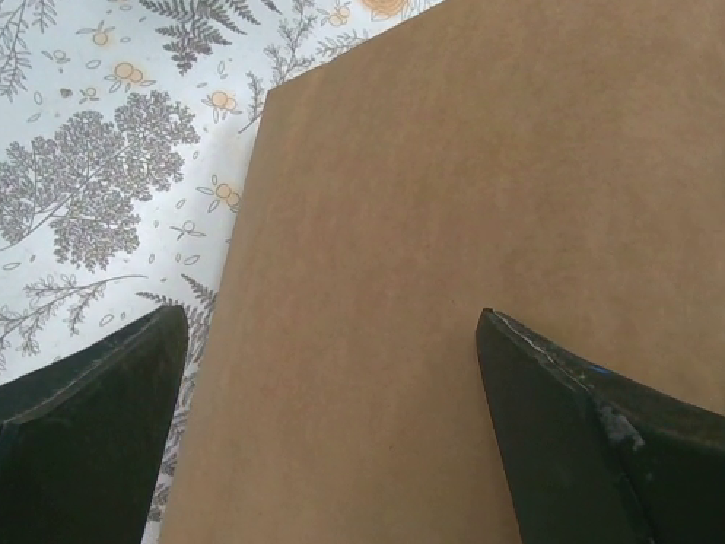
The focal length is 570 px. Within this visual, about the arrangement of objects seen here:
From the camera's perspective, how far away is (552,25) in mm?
169

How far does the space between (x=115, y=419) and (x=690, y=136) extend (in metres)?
0.134

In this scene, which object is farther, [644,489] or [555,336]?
[555,336]

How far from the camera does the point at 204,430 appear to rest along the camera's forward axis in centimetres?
28.0

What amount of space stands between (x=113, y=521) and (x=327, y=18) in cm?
37.1

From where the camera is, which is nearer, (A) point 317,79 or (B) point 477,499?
(B) point 477,499

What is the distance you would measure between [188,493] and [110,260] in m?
0.141

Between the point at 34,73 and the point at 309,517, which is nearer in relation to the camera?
the point at 309,517

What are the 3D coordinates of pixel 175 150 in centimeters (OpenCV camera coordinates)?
(-11.6, -7.6, 35.0)

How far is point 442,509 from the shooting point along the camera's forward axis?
15.4 centimetres

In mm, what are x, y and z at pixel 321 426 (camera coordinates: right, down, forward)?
(-15, 55, 206)

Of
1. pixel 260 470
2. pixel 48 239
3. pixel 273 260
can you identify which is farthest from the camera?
pixel 48 239

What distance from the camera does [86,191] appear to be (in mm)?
328

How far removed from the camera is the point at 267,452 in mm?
231

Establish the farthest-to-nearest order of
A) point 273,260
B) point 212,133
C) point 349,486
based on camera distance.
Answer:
point 212,133
point 273,260
point 349,486

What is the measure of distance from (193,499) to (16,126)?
0.232 meters

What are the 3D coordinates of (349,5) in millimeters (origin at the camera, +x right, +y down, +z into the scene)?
(-9, -192, 404)

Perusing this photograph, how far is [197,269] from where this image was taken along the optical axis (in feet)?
1.138

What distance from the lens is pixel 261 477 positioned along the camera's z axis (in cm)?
22.9

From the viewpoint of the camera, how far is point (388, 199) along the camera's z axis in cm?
20.9

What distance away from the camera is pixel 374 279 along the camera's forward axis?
0.203 meters

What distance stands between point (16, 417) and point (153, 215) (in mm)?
282

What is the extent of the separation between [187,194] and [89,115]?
0.074 meters
